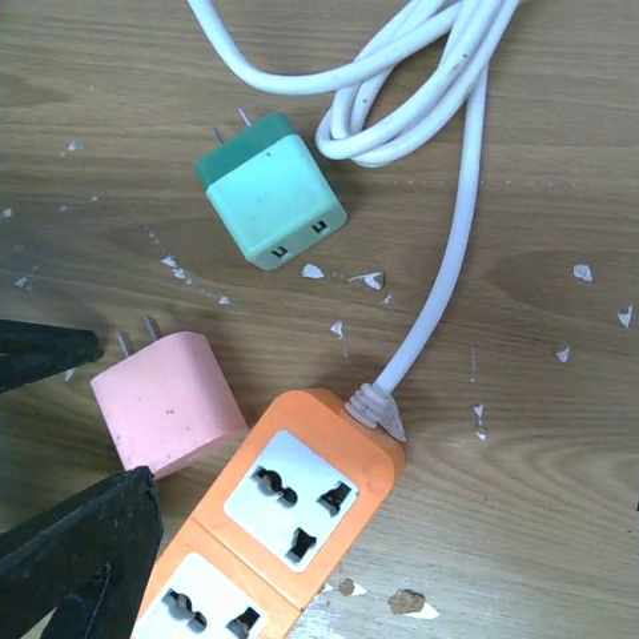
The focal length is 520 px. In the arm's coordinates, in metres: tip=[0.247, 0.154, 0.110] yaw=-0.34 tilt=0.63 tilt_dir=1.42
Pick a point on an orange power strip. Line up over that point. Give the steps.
Orange power strip: pixel (262, 542)
Where the gripper would land: (436, 453)
Error right in the picture ≈ -0.054 m
Error up in the picture ≈ -0.027 m
Picture right, in the arm's axes = (cos(yaw), sin(yaw)) = (cos(-0.34), sin(-0.34)) = (0.943, -0.333)
Picture up, in the arm's axes = (-sin(yaw), cos(yaw)) = (0.333, 0.943)
Move = error right × picture right + error up × picture up = -0.054 × (0.943, -0.333) + (-0.027) × (0.333, 0.943) = (-0.060, -0.007) m
New position = tip + move = (0.247, 0.154) + (-0.060, -0.007) = (0.187, 0.147) m
Distance to move = √((-0.060)² + (-0.007)²) = 0.060 m
Already lined up (within 0.02 m)? 0.060 ≥ 0.02, so no
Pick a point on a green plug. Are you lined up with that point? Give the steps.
Green plug: pixel (268, 189)
Where the gripper would land: (436, 453)
Error right in the picture ≈ -0.057 m
Error up in the picture ≈ 0.094 m
Picture right, in the arm's axes = (cos(yaw), sin(yaw)) = (cos(-0.34), sin(-0.34)) = (0.943, -0.333)
Picture up, in the arm's axes = (-sin(yaw), cos(yaw)) = (0.333, 0.943)
Move = error right × picture right + error up × picture up = -0.057 × (0.943, -0.333) + 0.094 × (0.333, 0.943) = (-0.022, 0.108) m
New position = tip + move = (0.247, 0.154) + (-0.022, 0.108) = (0.225, 0.262) m
Distance to move = √((-0.022)² + 0.108²) = 0.110 m
Lined up (within 0.02 m)? 0.110 ≥ 0.02, so no
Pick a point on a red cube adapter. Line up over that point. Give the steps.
Red cube adapter: pixel (168, 405)
Where the gripper would land: (436, 453)
Error right in the picture ≈ -0.091 m
Error up in the picture ≈ 0.018 m
Picture right, in the arm's axes = (cos(yaw), sin(yaw)) = (cos(-0.34), sin(-0.34)) = (0.943, -0.333)
Picture up, in the arm's axes = (-sin(yaw), cos(yaw)) = (0.333, 0.943)
Move = error right × picture right + error up × picture up = -0.091 × (0.943, -0.333) + 0.018 × (0.333, 0.943) = (-0.080, 0.047) m
New position = tip + move = (0.247, 0.154) + (-0.080, 0.047) = (0.167, 0.201) m
Distance to move = √((-0.080)² + 0.047²) = 0.093 m
Already lined up (within 0.02 m)? 0.093 ≥ 0.02, so no
